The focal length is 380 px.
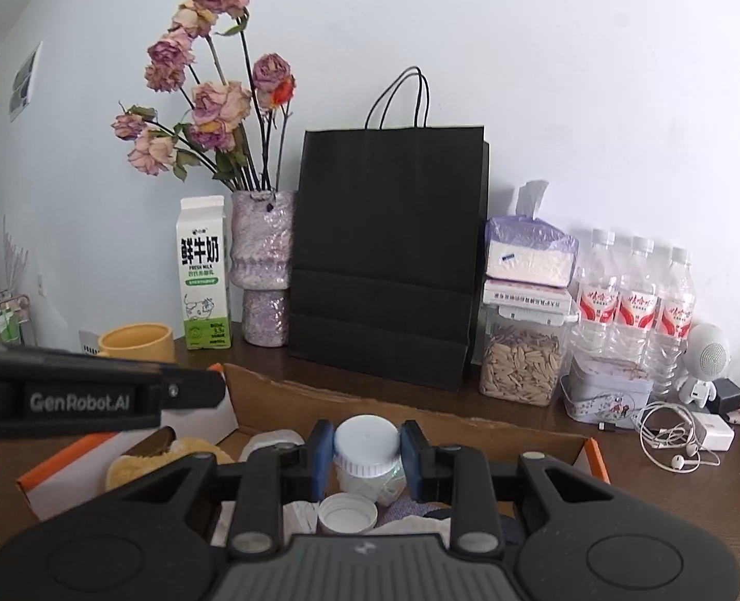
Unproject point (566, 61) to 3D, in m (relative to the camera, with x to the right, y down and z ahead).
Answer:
(0.284, -0.359, 0.428)

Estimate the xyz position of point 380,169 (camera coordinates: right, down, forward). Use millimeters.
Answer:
(13, -168, 472)

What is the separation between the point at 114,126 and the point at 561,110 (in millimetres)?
705

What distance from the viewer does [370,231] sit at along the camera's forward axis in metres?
0.49

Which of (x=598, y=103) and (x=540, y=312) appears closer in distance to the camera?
(x=540, y=312)

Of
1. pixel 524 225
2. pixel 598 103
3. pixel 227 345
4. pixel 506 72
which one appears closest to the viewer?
pixel 524 225

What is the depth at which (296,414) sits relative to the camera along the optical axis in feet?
1.05

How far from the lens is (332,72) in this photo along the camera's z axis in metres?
0.56

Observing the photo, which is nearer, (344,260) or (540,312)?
(540,312)

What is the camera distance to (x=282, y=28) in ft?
1.88

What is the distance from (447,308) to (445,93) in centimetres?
32.7

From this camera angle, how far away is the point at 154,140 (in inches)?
18.16

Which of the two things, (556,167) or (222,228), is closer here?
(556,167)

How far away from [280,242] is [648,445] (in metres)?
0.55

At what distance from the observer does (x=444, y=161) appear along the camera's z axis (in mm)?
430

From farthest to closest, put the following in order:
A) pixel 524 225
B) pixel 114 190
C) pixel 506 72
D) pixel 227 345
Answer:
pixel 114 190 → pixel 227 345 → pixel 506 72 → pixel 524 225

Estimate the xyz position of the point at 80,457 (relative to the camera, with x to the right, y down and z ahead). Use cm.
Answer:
(-19.3, 9.8, 18.5)

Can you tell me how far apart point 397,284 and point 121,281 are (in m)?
0.81

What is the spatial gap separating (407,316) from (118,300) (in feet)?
2.80

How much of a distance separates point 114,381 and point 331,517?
0.630 ft

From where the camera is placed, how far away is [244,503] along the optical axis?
0.06 metres

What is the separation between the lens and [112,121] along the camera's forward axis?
79.5cm

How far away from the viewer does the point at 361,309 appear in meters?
0.51
